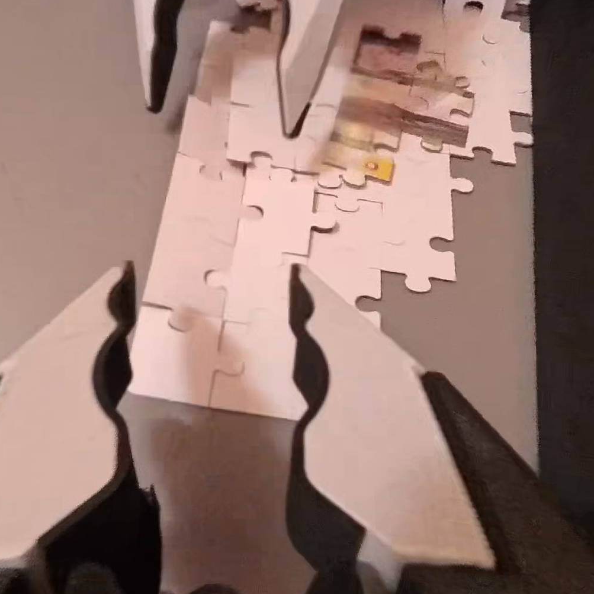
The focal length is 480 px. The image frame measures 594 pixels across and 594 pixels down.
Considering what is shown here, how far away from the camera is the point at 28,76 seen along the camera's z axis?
219 millimetres

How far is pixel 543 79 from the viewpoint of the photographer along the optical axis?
10.50 inches

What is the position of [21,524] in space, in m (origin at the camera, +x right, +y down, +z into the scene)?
(-0.038, 0.031, 0.059)

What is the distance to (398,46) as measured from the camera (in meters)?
0.271

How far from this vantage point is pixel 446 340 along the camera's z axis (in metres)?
0.201

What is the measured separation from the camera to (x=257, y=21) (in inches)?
10.32

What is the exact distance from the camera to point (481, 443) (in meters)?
0.083

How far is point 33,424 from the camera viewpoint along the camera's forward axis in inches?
2.89

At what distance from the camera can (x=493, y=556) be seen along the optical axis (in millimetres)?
66

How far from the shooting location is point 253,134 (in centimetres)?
22.7
